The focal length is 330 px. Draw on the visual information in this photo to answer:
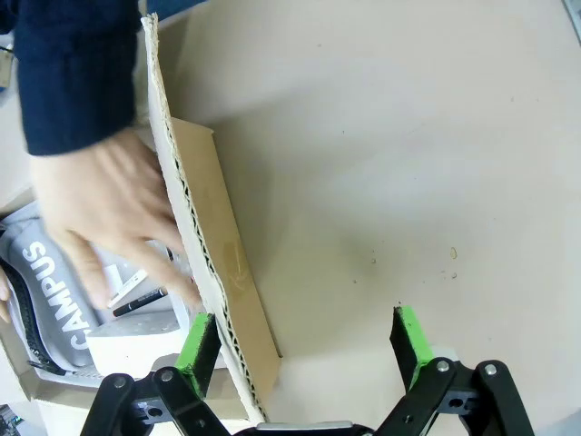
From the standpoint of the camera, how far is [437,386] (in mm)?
84

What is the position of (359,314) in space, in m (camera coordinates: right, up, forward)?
(0.066, -0.086, 0.304)

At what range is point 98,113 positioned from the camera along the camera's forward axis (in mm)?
180

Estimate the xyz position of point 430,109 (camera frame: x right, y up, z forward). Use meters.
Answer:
(0.127, 0.105, 0.267)

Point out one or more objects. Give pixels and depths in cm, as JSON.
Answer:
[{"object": "grey item printed CAMPUS", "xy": [54, 294], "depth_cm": 29.9}]

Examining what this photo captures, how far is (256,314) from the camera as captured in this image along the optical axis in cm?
30.1

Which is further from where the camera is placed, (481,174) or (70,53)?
(481,174)

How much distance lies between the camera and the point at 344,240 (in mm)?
297

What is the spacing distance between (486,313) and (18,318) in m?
0.531

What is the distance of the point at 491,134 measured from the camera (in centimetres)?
25.8

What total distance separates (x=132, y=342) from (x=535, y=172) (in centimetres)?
40.3

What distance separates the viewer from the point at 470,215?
27.2cm

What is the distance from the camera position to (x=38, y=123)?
16.2 cm

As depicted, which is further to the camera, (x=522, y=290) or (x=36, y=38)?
(x=522, y=290)

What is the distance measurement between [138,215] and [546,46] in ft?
1.360

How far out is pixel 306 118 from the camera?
28.9 cm

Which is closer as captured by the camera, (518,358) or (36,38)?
(36,38)

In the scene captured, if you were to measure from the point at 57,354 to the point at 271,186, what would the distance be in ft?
1.069
